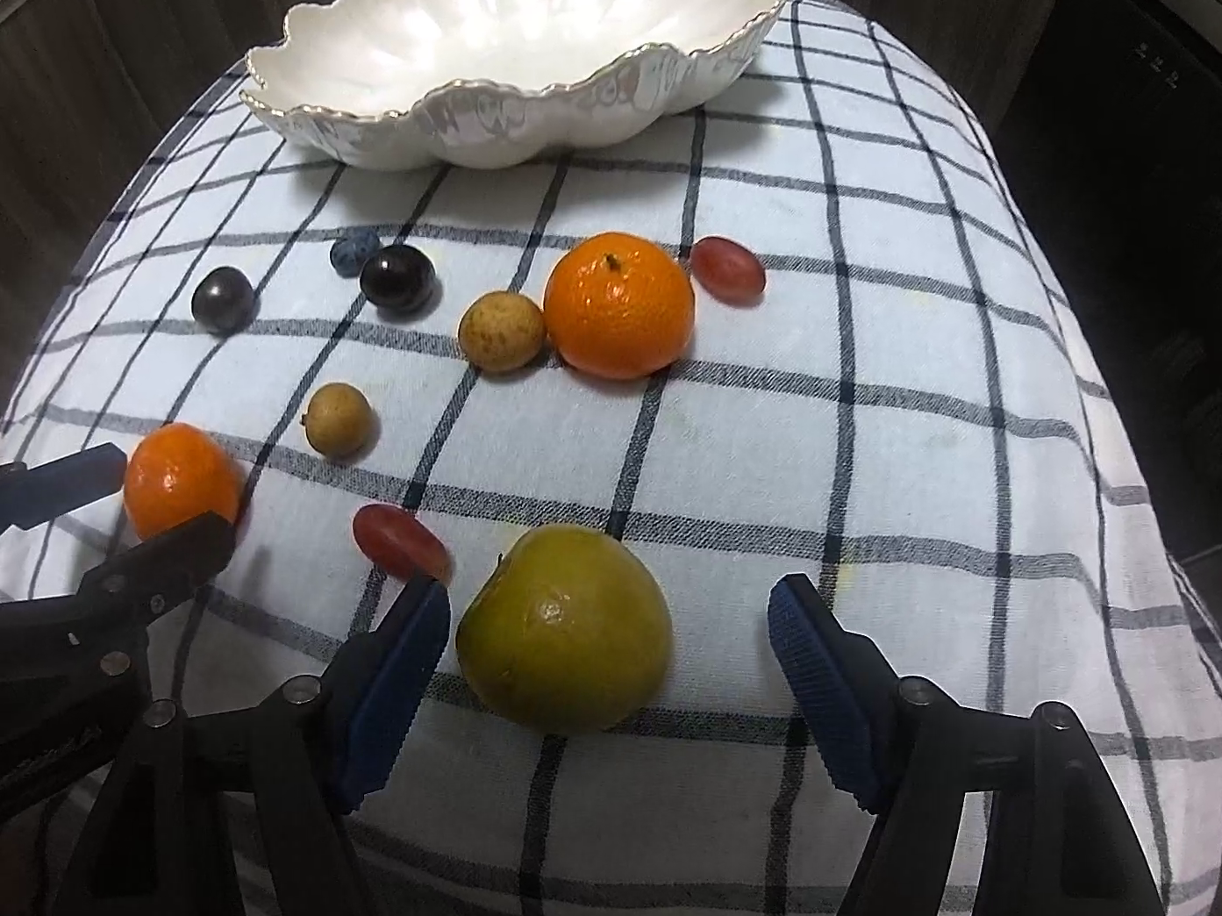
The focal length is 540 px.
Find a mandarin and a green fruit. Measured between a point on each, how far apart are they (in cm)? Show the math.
Mandarin: pixel (618, 303), depth ≈ 14.9 cm
Green fruit: pixel (565, 635), depth ≈ 9.9 cm
Offset in the image plane ≈ 7.6 cm
Depth offset = 14.9 − 9.9 = 5.0 cm
Straight-line distance = √(offset in the image plane² + depth offset²) = √(7.6² + 5.0²) = 9.1 cm
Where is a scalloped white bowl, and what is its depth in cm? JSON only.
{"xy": [531, 41], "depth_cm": 27.4}
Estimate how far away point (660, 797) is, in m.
0.117
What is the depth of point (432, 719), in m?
0.127
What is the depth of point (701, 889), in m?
0.103
